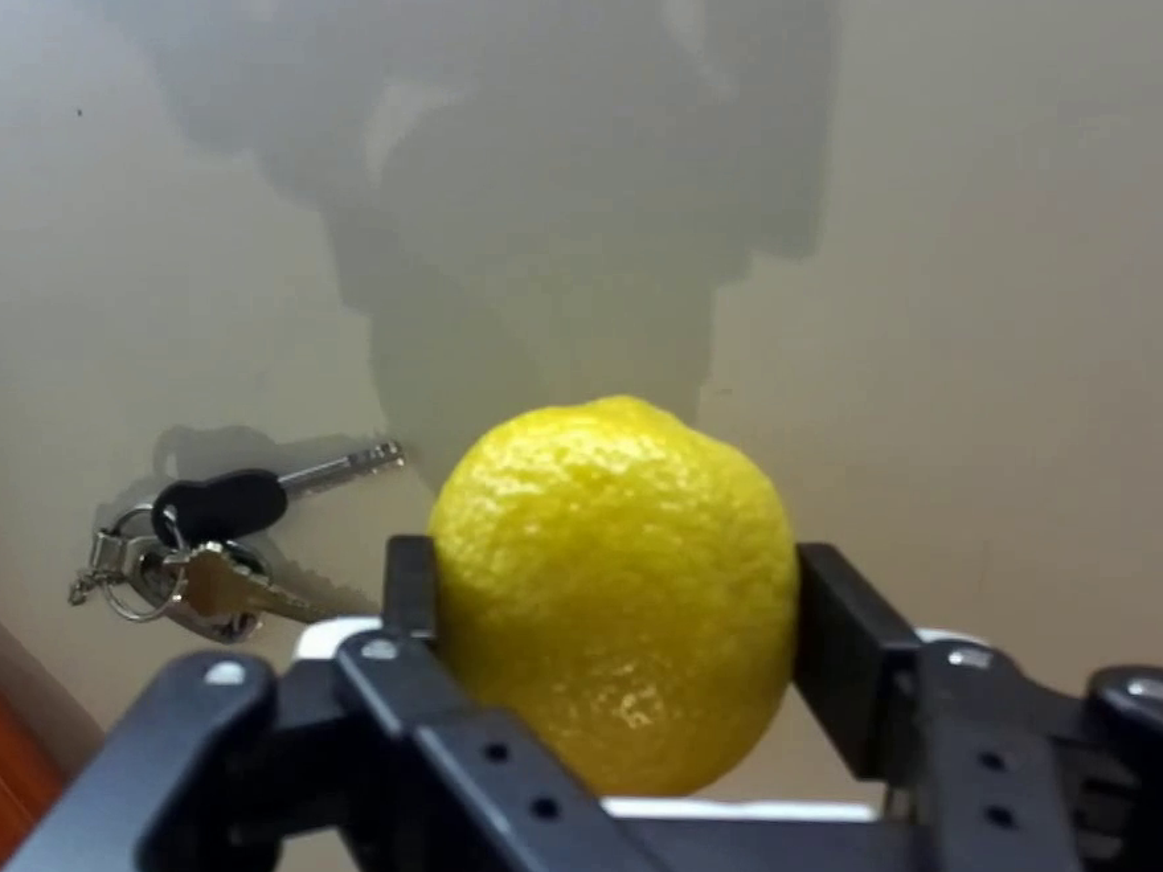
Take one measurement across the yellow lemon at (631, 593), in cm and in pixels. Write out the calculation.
True size ≈ 6.4 cm
Edges: (464, 459), (777, 710)
Size in the image = √((777 − 464)² + (710 − 459)²) = 401 px
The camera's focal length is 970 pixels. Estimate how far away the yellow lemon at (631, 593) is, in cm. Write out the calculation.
Distance = focal length × true size / size in the image = 970 × 6.4 / 401 = 15.5 cm
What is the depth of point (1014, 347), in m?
0.20
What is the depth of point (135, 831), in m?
0.09
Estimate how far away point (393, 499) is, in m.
0.23
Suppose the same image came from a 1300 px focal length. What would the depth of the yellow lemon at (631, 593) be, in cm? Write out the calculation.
Distance = focal length × true size / size in the image = 1300 × 6.4 / 401 = 20.7 cm
